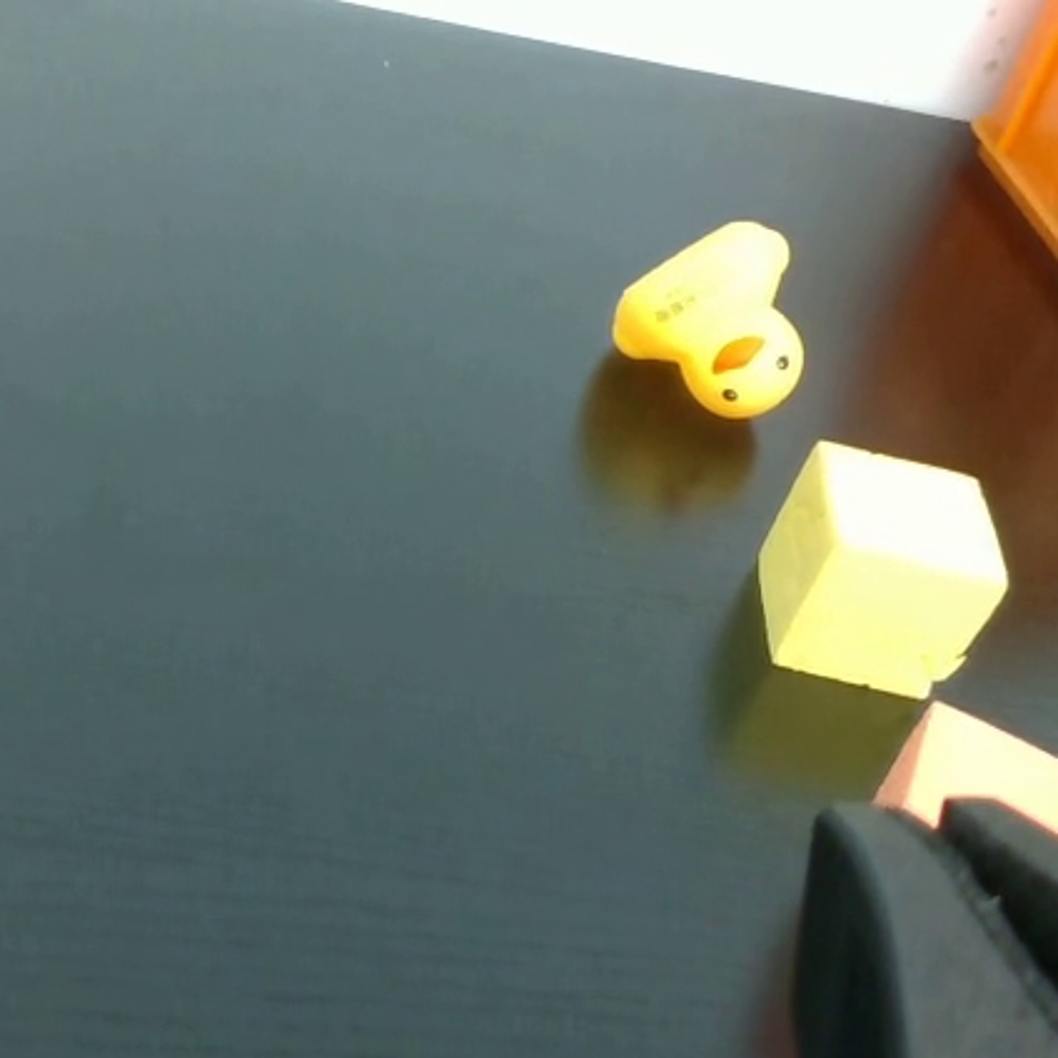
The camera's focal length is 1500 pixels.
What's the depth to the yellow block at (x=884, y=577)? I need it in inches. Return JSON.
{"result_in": 11.9}
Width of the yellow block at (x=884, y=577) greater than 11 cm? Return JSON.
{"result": false}
